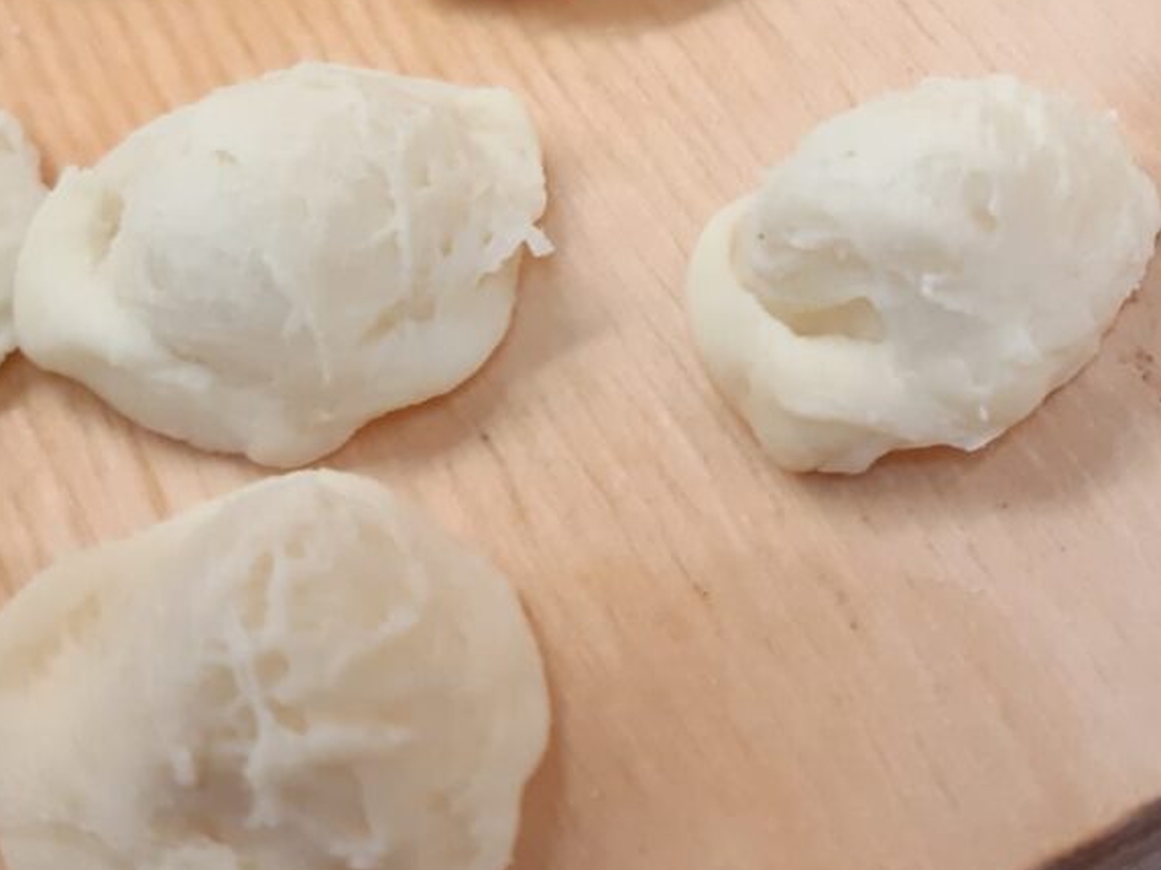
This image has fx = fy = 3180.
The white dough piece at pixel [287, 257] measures 0.017 m across.
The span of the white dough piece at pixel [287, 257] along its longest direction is 0.025 m.
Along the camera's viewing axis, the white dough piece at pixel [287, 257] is 0.143 m out.
